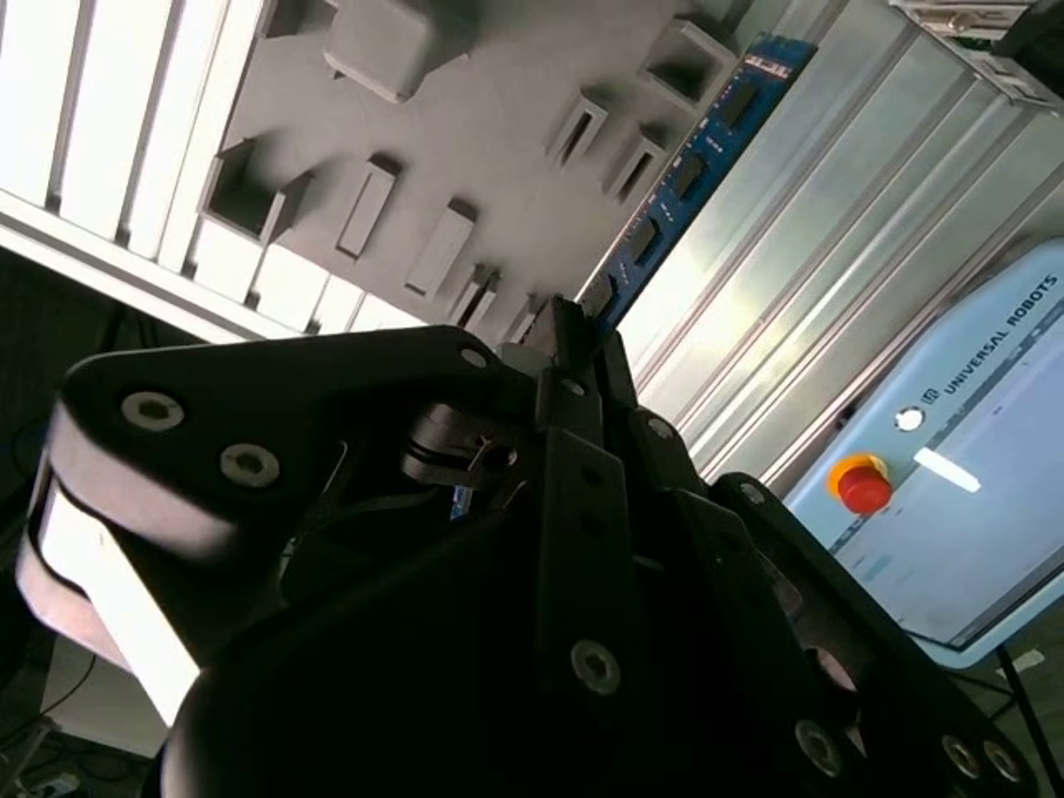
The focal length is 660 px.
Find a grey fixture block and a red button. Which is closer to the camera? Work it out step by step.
Grey fixture block: pixel (374, 187), depth ≈ 34.7 cm
Red button: pixel (866, 491), depth ≈ 39.3 cm
Compare the depths: 34.7 < 39.3
Answer: grey fixture block
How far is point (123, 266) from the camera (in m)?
0.393
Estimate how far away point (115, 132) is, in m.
0.351
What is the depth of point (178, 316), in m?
0.409
